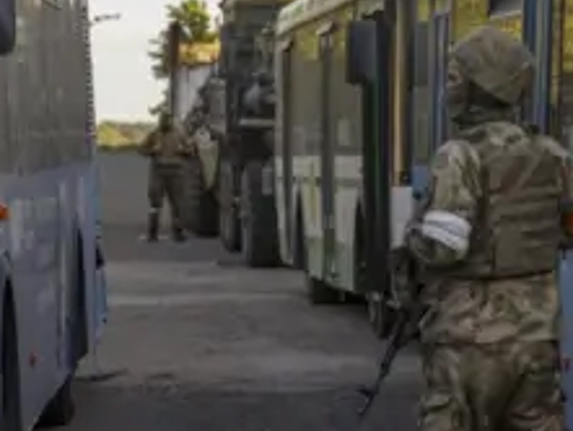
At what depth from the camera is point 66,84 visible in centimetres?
1778

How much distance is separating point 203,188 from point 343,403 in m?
27.7

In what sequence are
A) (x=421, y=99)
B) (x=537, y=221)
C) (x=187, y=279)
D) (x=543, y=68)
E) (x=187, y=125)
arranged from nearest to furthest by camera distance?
1. (x=537, y=221)
2. (x=543, y=68)
3. (x=421, y=99)
4. (x=187, y=279)
5. (x=187, y=125)

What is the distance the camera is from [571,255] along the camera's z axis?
581 inches

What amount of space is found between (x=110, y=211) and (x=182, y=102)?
14.9 feet

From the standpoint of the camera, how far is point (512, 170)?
10.6 metres

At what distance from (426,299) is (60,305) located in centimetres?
565

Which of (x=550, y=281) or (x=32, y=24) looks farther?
(x=32, y=24)

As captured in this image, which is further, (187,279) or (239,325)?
(187,279)

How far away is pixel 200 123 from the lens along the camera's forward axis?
157 ft

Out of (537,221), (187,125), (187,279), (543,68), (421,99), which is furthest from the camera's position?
(187,125)

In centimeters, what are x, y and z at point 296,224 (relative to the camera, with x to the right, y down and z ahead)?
(10, 9, 3165)

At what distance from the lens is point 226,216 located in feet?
139

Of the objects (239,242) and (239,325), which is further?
(239,242)

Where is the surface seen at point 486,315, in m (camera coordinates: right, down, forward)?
(0.65, 0.33, 10.71)

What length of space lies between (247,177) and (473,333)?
27.3 metres

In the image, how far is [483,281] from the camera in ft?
35.2

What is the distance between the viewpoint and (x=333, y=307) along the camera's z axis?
2964cm

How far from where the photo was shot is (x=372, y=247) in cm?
2476

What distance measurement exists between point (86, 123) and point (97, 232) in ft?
2.48

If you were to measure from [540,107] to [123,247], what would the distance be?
29.2 meters

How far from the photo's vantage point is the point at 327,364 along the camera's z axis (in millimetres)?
22686

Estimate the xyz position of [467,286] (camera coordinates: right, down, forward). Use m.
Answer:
(0.60, 0.23, 10.75)
